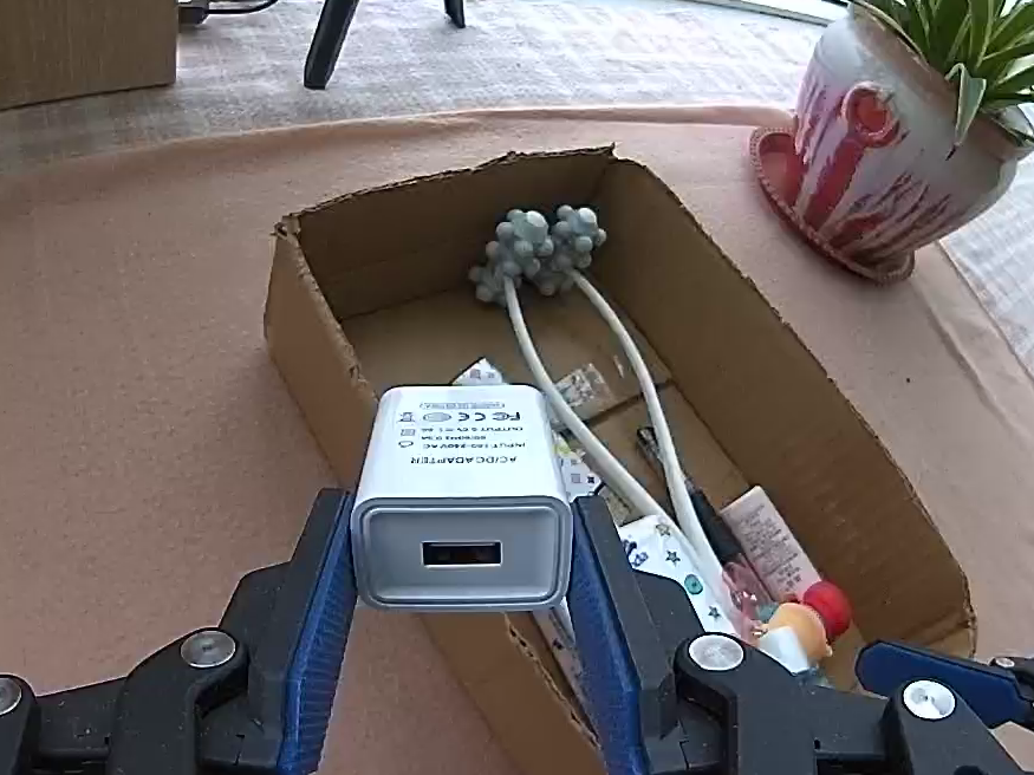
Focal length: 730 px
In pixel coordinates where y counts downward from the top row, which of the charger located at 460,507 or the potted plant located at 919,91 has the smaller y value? the potted plant
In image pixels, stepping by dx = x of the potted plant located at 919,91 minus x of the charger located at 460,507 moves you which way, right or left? right
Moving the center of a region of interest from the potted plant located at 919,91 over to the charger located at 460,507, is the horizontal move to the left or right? left
